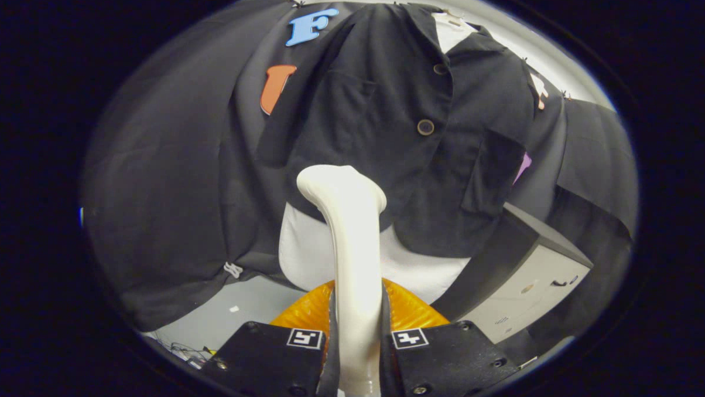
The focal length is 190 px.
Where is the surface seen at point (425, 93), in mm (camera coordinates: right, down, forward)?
(93, -161, 204)

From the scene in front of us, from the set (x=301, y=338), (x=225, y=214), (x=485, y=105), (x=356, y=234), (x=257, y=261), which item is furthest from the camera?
(x=257, y=261)

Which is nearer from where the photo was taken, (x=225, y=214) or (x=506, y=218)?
(x=506, y=218)

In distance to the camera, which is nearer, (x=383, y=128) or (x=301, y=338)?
(x=301, y=338)

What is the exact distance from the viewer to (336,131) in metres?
0.228

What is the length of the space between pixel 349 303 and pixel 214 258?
45.98 inches

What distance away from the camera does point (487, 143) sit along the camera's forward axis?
0.216 m

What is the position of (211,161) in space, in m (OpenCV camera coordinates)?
(-0.604, -0.192, 0.646)

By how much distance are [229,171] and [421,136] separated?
0.875 metres

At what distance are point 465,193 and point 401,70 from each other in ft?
0.709

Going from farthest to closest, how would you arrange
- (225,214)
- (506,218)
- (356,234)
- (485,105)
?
(225,214) → (506,218) → (485,105) → (356,234)

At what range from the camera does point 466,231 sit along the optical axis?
24.9 cm

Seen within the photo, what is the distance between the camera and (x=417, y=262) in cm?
26.7

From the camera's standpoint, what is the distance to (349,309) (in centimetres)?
9.5

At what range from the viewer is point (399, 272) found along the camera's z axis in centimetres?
27.4

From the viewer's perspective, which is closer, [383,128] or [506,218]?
[383,128]

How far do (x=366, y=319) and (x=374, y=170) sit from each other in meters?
0.186

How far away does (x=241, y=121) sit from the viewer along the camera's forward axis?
2.200 ft

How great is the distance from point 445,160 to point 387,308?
213 millimetres

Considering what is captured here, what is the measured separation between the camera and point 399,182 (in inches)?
9.00

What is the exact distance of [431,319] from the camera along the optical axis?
7.5 cm

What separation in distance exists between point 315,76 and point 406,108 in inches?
5.90

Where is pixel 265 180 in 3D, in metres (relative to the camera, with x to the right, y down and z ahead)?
(-0.416, -0.101, 0.851)
